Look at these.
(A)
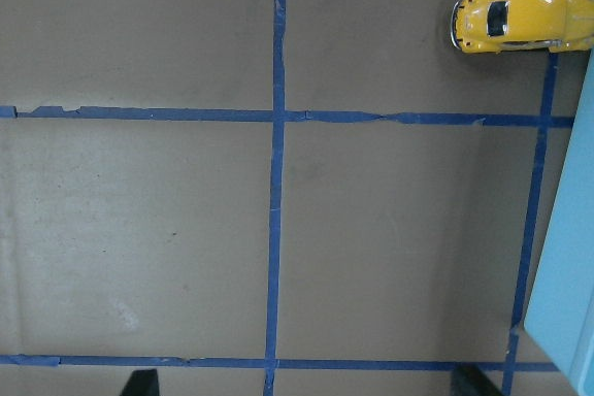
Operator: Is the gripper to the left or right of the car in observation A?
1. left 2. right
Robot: 1
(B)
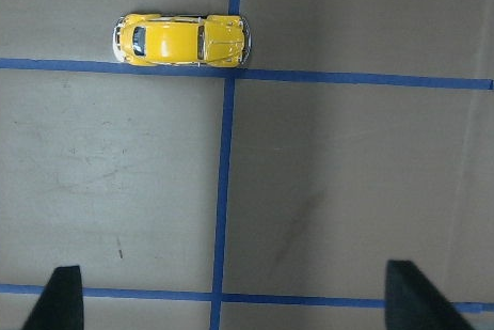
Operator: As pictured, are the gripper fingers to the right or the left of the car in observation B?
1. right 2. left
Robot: 1
